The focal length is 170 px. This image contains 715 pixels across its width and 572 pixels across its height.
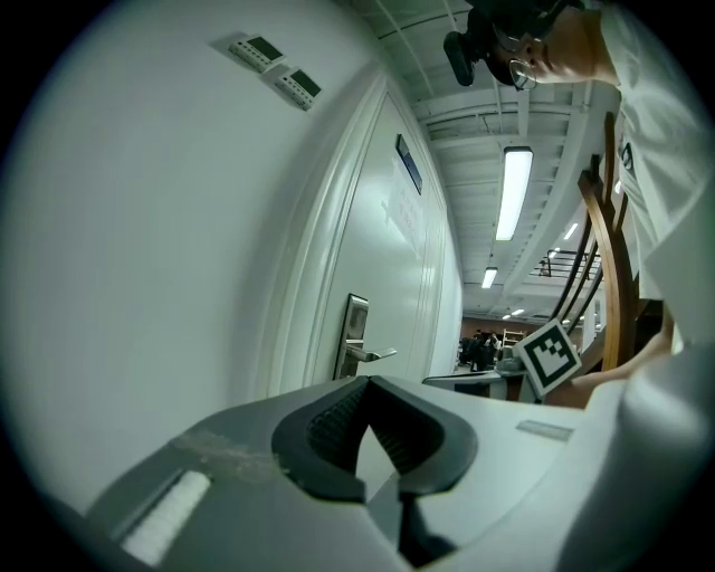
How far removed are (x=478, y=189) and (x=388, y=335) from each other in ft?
5.548

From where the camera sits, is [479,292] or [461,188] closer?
[461,188]

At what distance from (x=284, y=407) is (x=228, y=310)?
0.170 meters

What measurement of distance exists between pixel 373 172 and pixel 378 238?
0.190 metres

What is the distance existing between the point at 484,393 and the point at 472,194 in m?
1.884

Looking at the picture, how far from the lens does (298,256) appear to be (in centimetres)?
23.2

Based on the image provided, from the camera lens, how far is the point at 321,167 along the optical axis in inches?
10.08

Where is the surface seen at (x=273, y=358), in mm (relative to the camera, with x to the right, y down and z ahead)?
(-119, 97, 207)

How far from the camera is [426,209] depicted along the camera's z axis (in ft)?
2.648

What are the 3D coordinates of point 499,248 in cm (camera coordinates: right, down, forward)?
(201.1, -56.6, 199.1)

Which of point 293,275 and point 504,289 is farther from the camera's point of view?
point 504,289

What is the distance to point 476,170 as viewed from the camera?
1.111 meters

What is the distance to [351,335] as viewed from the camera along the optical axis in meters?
0.370

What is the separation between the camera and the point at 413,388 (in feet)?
0.277

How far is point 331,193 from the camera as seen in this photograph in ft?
0.916

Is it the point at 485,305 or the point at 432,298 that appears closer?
the point at 432,298

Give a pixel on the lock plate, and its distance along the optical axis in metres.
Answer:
[353,330], 0.375 metres

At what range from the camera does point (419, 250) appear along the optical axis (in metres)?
0.740
